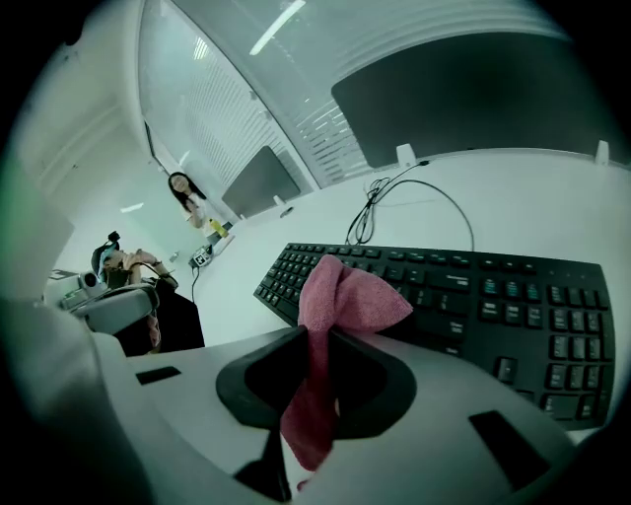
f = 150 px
Input: What's the z-distance of point <195, 202> from the camera? Use a full sentence.
Output: The depth of point <195, 202> is 1188 mm.
Input: Give an estimate of the distance between point <296, 331> and point <265, 192>. Use a full sentence.
Output: The distance from point <296, 331> to point <265, 192> is 752 mm.
Input: What's the 3D distance point <209, 351> to point <305, 267>? Use a full sentence.
Output: The direct distance between point <209, 351> and point <305, 267> works out to 170 mm.
Input: If I'm looking through this camera, how far away is point <209, 351>? Use a full sentence.
Output: The camera is separated from point <209, 351> by 53 mm.
Input: Out of point <265, 192> and point <305, 267>, which one is the farther away? Use a full sentence.
Output: Of point <265, 192> and point <305, 267>, the more distant from the viewpoint is point <265, 192>.
Input: At what distance from the camera does point <402, 260> appear? Use a full sentence.
Output: The depth at point <402, 260> is 139 mm.
